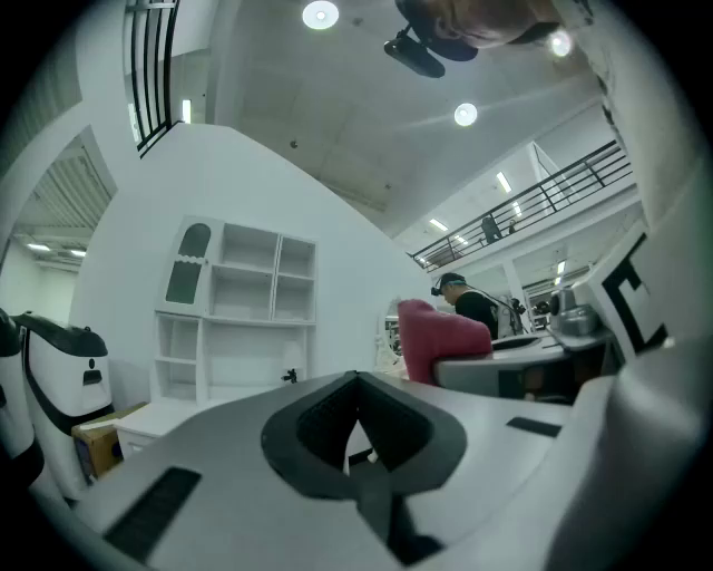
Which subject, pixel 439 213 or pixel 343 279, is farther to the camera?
pixel 439 213

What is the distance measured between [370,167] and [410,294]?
2584 millimetres

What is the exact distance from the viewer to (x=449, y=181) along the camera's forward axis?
2.564 meters

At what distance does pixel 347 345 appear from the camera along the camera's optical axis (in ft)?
3.681

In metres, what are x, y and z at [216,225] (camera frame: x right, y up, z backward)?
(-0.727, 0.333, -0.701)

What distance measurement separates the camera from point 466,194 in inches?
108.74

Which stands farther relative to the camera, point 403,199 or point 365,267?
point 403,199

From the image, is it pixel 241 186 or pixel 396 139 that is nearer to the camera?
pixel 241 186

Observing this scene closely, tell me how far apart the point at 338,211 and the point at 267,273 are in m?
0.916

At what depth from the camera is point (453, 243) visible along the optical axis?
340.2cm

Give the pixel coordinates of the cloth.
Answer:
[436,341]

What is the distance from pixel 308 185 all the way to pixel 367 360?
157.4 centimetres

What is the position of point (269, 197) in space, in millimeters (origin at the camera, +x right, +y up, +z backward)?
(-661, 700, -1109)

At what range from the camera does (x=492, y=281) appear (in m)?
2.745

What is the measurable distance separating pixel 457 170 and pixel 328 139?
2.323 metres

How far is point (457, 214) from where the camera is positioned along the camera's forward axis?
3.264m

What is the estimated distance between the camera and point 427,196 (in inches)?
116.07

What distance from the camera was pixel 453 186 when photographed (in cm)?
254.9
